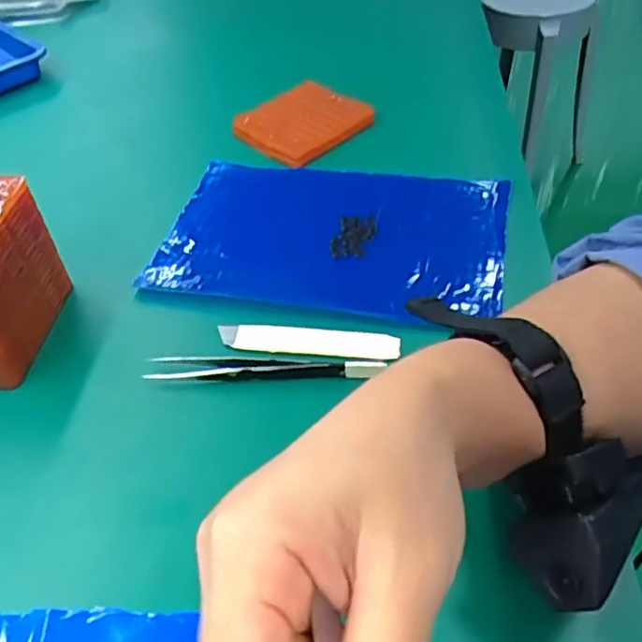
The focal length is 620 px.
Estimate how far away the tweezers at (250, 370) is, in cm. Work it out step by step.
Edge pixels: (148, 373), (381, 371)
Actual size across the line of sight ≈ 12.4 cm
Apparent size = √((381 - 148)² + (373 - 371)²) = 233 px
Distance = focal length · actual size / apparent size = 620 · 12.4 / 233 = 33.0 cm
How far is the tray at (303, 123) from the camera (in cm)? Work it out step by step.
Edge pixels: (232, 129), (374, 111)
Actual size across the line of sight ≈ 11.7 cm
Apparent size = √((374 - 232)² + (129 - 111)²) = 143 px
Distance = focal length · actual size / apparent size = 620 · 11.7 / 143 = 50.7 cm
